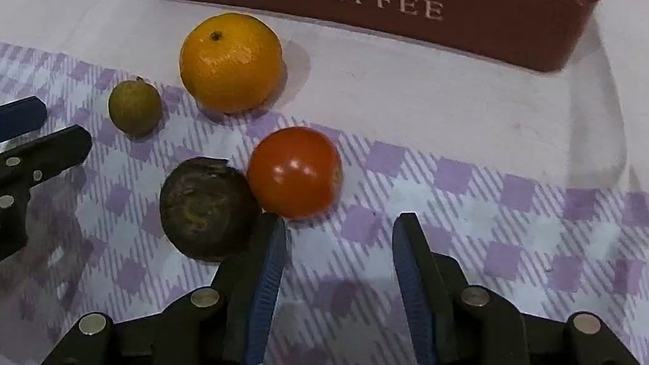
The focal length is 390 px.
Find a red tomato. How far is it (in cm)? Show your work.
Pixel: (295, 172)
Edge pixels: (252, 153), (339, 191)
Span in the image = √((339 − 252)² + (191 − 153)²) = 95 px
Real span ≈ 3.1 cm
Distance from the camera = focal length × real span / span in the image = 390 × 3.1 / 95 = 12.7 cm
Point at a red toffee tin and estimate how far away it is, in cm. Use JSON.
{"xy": [372, 2], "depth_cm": 15.3}
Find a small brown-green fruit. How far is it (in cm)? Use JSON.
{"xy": [135, 108], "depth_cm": 14.5}
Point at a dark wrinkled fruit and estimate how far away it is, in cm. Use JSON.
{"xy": [207, 208], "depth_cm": 11.6}
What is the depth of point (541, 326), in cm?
6.9
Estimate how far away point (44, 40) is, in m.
0.209
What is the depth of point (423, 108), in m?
0.148
